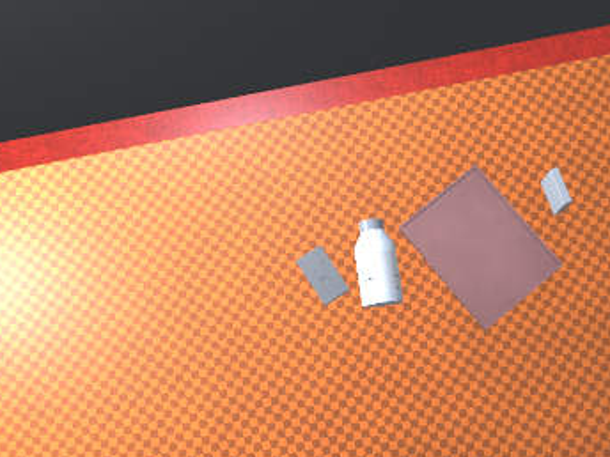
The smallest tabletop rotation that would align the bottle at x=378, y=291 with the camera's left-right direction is 83 deg.
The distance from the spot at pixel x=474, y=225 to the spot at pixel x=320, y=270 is 7.9 in.
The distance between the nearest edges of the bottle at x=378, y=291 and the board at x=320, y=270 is 0.6 in.
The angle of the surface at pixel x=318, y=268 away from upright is 89 deg.
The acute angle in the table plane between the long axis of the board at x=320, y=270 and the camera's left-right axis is 57 deg.
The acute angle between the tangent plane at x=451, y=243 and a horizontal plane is 0 deg.
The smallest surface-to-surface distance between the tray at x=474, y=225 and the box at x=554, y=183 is 1.4 in.
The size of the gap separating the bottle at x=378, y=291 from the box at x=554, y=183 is 8.0 in.
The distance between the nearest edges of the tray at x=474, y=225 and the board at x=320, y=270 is 3.7 in.
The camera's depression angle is 78 deg.
